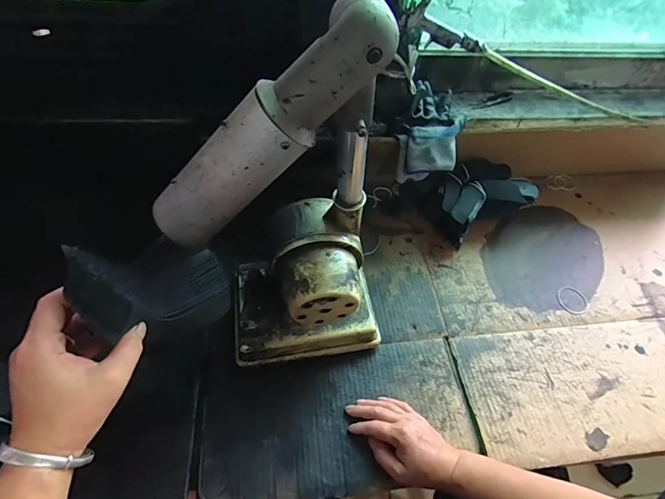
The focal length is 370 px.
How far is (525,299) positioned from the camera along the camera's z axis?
659 mm

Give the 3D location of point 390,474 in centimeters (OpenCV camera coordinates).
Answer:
(7.3, 28.4, 47.0)

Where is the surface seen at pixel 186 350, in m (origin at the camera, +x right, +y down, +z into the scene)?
(-0.215, 0.149, 0.557)

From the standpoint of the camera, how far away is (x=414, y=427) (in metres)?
0.480

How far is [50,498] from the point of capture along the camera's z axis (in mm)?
252

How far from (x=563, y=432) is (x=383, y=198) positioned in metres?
0.512

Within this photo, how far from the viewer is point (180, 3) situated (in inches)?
20.91

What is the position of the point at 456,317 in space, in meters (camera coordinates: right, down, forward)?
(0.212, 0.116, 0.632)

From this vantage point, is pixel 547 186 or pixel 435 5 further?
pixel 547 186

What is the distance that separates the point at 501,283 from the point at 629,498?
990 mm

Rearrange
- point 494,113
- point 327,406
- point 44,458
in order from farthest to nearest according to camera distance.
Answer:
point 494,113 > point 327,406 > point 44,458

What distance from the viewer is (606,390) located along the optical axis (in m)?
0.563

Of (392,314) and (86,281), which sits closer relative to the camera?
(86,281)

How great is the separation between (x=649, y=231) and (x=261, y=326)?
797mm

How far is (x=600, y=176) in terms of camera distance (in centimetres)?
79.1

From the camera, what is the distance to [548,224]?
0.750m

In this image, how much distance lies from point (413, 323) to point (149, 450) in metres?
0.423

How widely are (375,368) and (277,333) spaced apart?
6.38 inches

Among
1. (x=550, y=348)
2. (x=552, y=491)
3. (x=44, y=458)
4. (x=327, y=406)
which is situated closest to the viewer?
(x=44, y=458)

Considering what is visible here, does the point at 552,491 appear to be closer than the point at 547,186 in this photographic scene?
Yes

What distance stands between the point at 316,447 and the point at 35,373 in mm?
357

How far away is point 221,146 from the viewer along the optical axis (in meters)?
0.310

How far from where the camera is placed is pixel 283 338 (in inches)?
21.41
